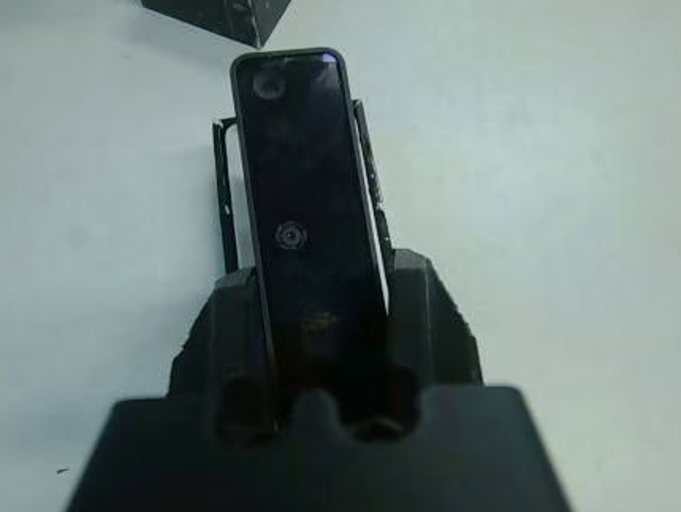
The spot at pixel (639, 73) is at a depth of 18.4 centimetres.
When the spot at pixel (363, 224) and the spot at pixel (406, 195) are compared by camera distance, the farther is the spot at pixel (406, 195).
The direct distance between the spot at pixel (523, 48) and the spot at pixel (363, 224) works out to 12.3 centimetres.
